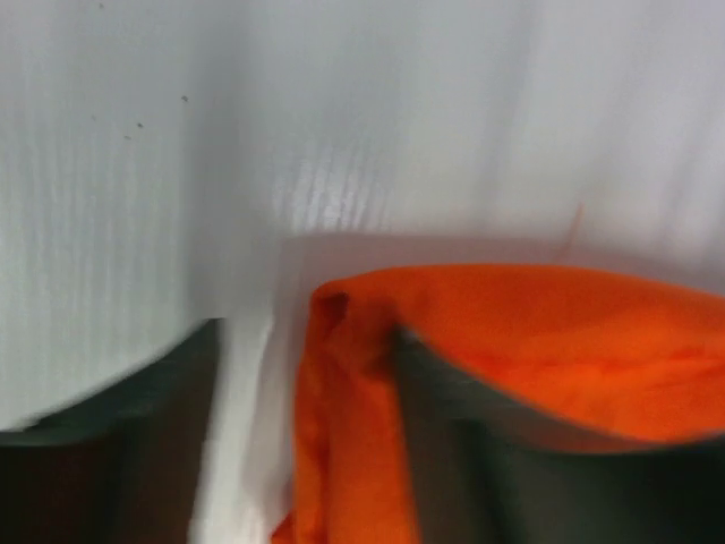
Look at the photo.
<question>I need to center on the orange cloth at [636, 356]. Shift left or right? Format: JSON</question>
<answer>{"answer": "right"}</answer>
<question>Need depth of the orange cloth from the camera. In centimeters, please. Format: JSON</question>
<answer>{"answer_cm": 17.4}</answer>
